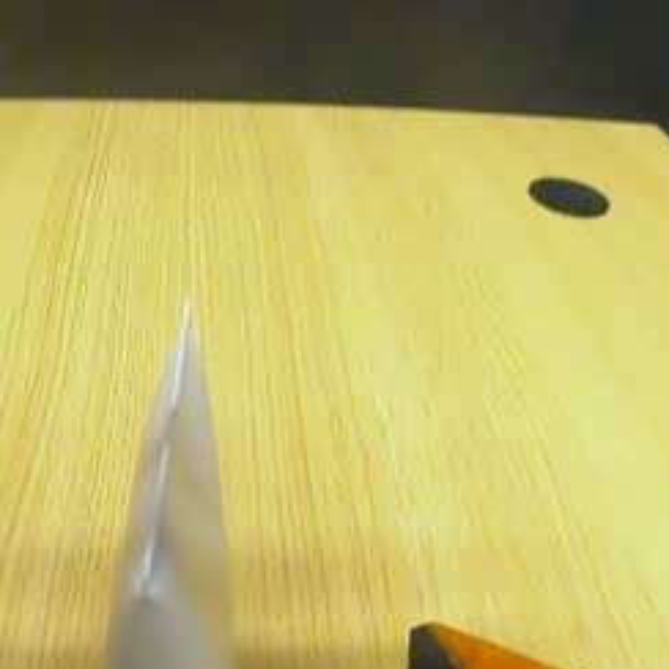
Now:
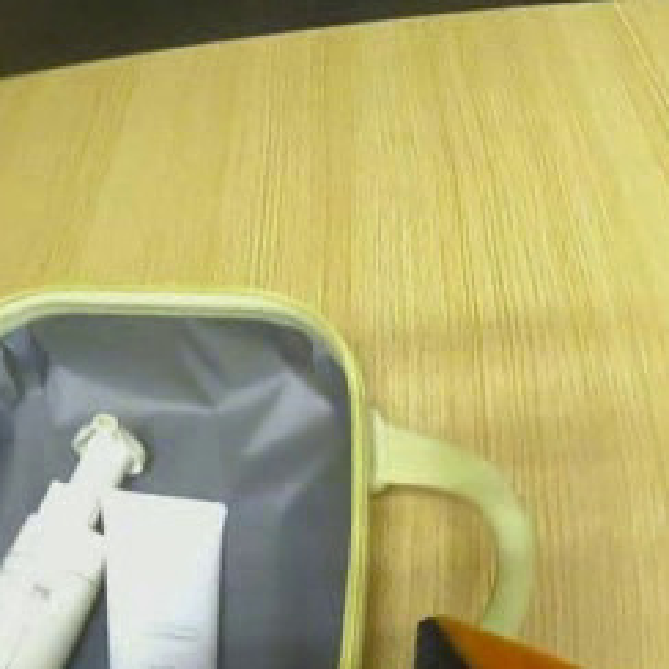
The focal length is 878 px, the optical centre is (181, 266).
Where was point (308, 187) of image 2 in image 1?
out of view
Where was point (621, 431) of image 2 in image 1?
out of view
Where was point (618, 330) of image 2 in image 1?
out of view
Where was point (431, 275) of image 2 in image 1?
out of view
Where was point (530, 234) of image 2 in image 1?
out of view
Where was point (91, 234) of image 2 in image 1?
out of view
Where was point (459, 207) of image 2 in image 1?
out of view
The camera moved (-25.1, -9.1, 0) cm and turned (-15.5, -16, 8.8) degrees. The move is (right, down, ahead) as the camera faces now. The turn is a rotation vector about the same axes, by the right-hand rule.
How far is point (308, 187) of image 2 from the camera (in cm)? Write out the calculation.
Match in image 1: out of view, so can't triangulate
Depth by eye ≈ 54.6 cm
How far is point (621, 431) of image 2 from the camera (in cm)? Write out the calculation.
Match in image 1: out of view, so can't triangulate
Depth by eye ≈ 37.6 cm
